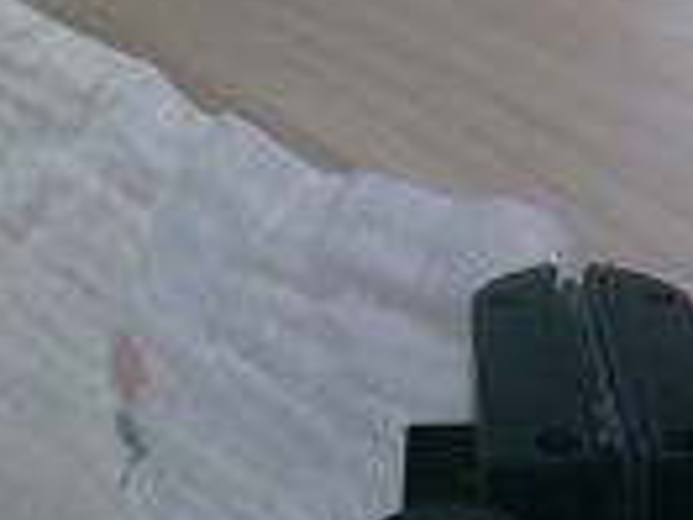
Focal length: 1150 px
From pixel (128,281), how far is pixel (590,365) in centimeters? Reply in plain English.
As the crow flies, pixel (128,281) to pixel (590,365) is 14.8 centimeters.

depth of pixel (128,281)
Give it in centimeters. Reply in plain English.
The estimated depth of pixel (128,281) from the camera is 22.5 centimeters.

Depth estimate for pixel (590,365), please. Give it in centimeters. Reply in plain English.
Pixel (590,365) has a depth from the camera of 9.0 centimeters.

Report the point-to-point distance between pixel (690,396) and pixel (2,491). Give it in centimeters. Reply in plain English.
Taking depth into account, pixel (690,396) and pixel (2,491) are 18.4 centimeters apart.

Could you estimate how far pixel (590,391) is from the camera in centimeters? Reply in plain English.
The camera is separated from pixel (590,391) by 8.6 centimeters.

Distance, pixel (643,354) to pixel (459,23) in centimeters? Reply in plain English.
Pixel (643,354) and pixel (459,23) are 26.1 centimeters apart.

Where along the depth axis is pixel (2,491), counting from the camera in centimeters? Reply in plain English.
From the lens, pixel (2,491) is about 23.6 centimeters away.

